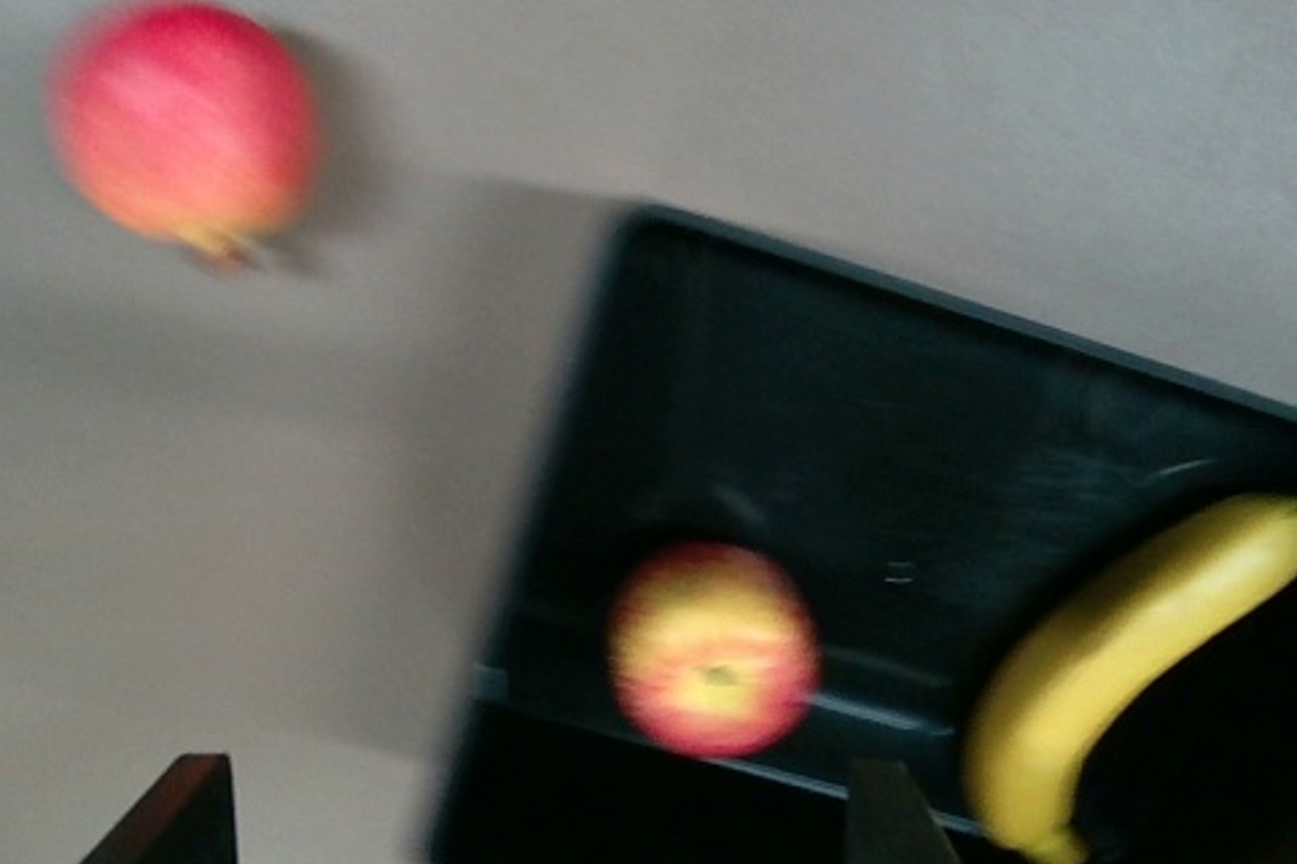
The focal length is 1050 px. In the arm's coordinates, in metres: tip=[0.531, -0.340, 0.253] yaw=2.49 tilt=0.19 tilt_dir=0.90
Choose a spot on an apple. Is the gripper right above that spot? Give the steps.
Apple: at (714, 644)
Spot straight below the gripper: (580, 401)
Offset right in the image ≈ 0.047 m
Offset up in the image ≈ -0.073 m
Image right, in the arm's axes = (cos(yaw), sin(yaw)) = (cos(2.49), sin(2.49)) = (-0.795, 0.606)
Image up, in the arm's axes = (-sin(yaw), cos(yaw)) = (-0.606, -0.795)
Move = offset right · image right + offset up · image up = 0.047 · (-0.795, 0.606) + (-0.073) · (-0.606, -0.795) = (0.007, 0.087) m
Goal = tip + move = (0.531, -0.340) + (0.007, 0.087) = (0.538, -0.253) m
Distance to move = √(0.007² + 0.087²) = 0.087 m
Lined up (within 0.02 m)? 0.087 ≥ 0.02, so no
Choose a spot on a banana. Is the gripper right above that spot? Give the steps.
Banana: at (1204, 571)
Spot straight below the gripper: (580, 401)
Offset right in the image ≈ 0.232 m
Offset up in the image ≈ -0.061 m
Image right, in the arm's axes = (cos(yaw), sin(yaw)) = (cos(2.49), sin(2.49)) = (-0.795, 0.606)
Image up, in the arm's axes = (-sin(yaw), cos(yaw)) = (-0.606, -0.795)
Move = offset right · image right + offset up · image up = 0.232 · (-0.795, 0.606) + (-0.061) · (-0.606, -0.795) = (-0.147, 0.189) m
Goal = tip + move = (0.531, -0.340) + (-0.147, 0.189) = (0.384, -0.151) m
Distance to move = √((-0.147)² + 0.189²) = 0.239 m
Lined up (within 0.02 m)? 0.239 ≥ 0.02, so no
